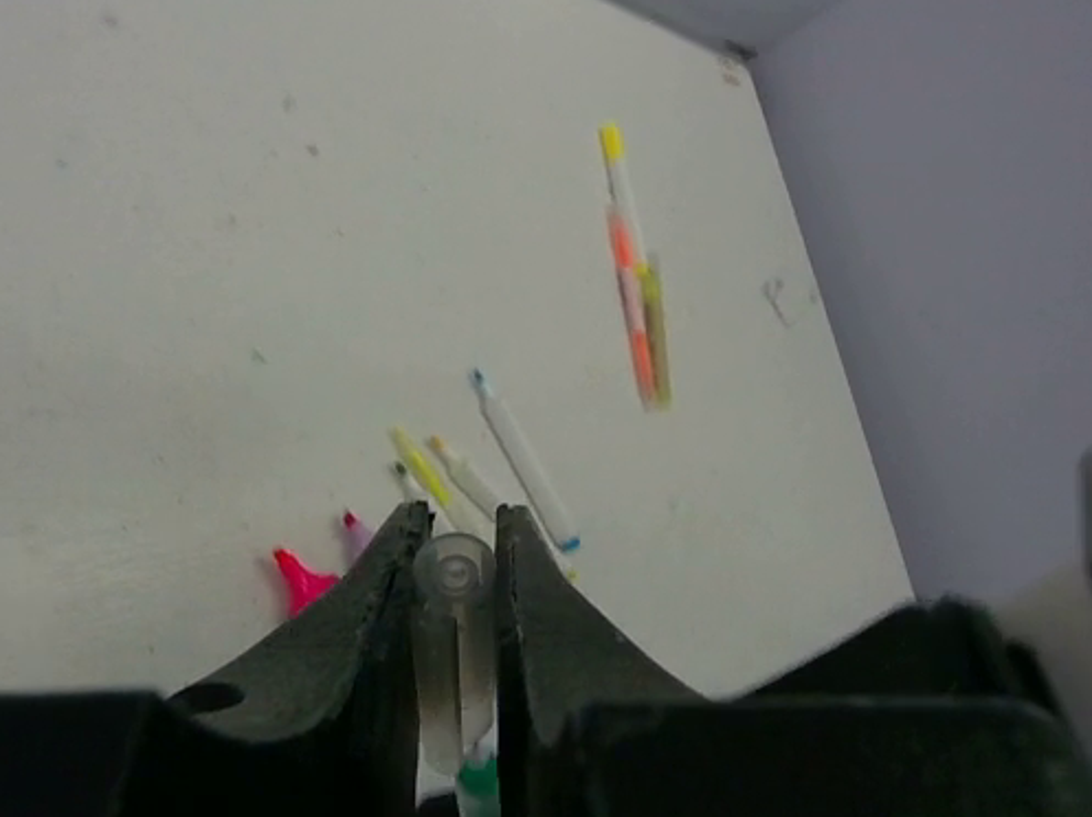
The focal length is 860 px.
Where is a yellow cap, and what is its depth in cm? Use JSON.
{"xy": [609, 132], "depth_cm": 64.0}
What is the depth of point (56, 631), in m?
0.298
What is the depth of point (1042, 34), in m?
0.726
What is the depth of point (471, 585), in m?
0.118
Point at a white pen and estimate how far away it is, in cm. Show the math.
Position in the image: (497, 416)
Opposite edges: (474, 372), (573, 549)
Span in pixels = √((573 − 474)² + (549 − 372)²) = 203 px
Real span ≈ 11.2 cm
Depth = focal length × real span ÷ span in pixels = 860 × 11.2 ÷ 203 = 47.4 cm
